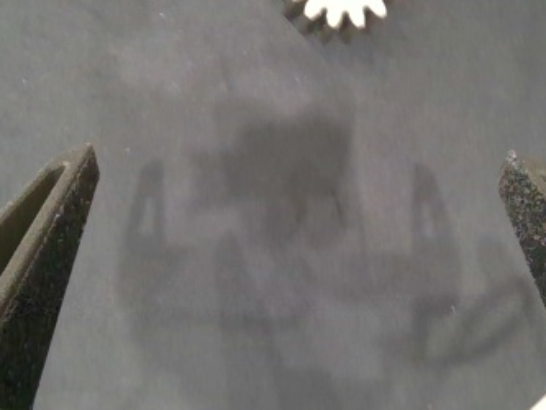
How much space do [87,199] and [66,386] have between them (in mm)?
121

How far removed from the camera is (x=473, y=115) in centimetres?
20.4

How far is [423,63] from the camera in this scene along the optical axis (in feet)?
0.655

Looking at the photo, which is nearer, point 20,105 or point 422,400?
point 20,105

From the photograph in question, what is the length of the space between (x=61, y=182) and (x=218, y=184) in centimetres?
9.8

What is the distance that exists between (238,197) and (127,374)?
82 millimetres

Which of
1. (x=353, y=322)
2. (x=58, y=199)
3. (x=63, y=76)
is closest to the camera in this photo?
(x=58, y=199)

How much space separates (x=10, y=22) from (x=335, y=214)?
0.457 feet

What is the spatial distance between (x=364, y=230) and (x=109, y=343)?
0.108m

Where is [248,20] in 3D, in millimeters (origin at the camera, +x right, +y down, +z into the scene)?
(-9, -68, 193)

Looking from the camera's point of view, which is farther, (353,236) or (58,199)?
(353,236)

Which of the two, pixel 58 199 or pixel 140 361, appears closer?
pixel 58 199

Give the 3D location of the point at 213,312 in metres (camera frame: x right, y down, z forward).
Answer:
(-0.023, 0.041, 0.207)

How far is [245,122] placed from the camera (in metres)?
0.198

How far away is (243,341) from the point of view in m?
0.209

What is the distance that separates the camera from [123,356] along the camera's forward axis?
207 mm

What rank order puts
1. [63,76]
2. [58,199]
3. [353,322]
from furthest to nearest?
[353,322] > [63,76] > [58,199]

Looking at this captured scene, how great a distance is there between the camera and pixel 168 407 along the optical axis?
210 mm

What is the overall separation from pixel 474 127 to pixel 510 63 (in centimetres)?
2.8

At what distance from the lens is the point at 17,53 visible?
0.618 feet

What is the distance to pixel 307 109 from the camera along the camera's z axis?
0.199 metres

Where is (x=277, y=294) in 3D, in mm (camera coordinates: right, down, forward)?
(2, 34, 208)

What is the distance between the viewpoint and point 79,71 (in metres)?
0.191
